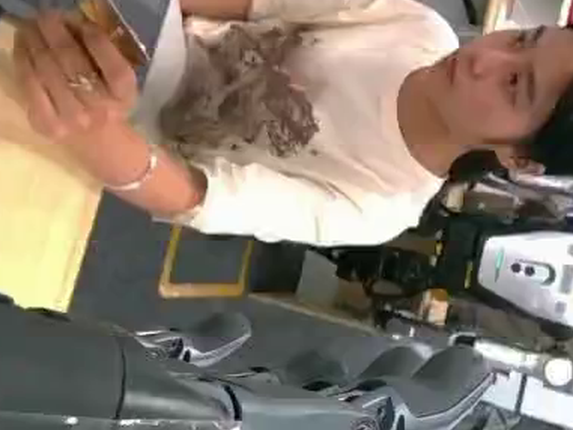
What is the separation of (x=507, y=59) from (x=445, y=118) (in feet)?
0.383

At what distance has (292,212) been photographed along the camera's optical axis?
82.2cm

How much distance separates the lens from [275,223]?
82.2 centimetres

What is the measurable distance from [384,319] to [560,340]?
0.578 m

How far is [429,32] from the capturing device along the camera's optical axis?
2.982ft

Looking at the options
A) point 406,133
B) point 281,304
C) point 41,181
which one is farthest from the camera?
point 281,304

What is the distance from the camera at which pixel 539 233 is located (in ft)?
6.405

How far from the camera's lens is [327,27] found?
0.951m

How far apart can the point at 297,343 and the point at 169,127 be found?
262.9cm

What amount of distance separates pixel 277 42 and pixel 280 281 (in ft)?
7.282

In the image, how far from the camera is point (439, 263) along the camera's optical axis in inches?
84.54

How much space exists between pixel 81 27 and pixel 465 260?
1814 millimetres

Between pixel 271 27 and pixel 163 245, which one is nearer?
pixel 271 27

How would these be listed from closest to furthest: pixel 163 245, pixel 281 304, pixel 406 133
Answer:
pixel 406 133
pixel 163 245
pixel 281 304

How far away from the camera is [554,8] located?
2782mm

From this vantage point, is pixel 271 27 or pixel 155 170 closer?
pixel 155 170

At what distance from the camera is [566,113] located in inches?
26.50

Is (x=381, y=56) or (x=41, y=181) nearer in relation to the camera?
(x=41, y=181)

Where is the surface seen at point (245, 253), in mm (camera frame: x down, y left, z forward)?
(158, 162, 2730)

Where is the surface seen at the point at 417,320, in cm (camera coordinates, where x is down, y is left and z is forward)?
(36.0, -44.9, 220.2)

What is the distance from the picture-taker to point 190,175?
722 mm

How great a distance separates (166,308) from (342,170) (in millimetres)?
1542

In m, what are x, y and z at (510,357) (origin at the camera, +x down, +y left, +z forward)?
(0.450, -0.712, 2.029)
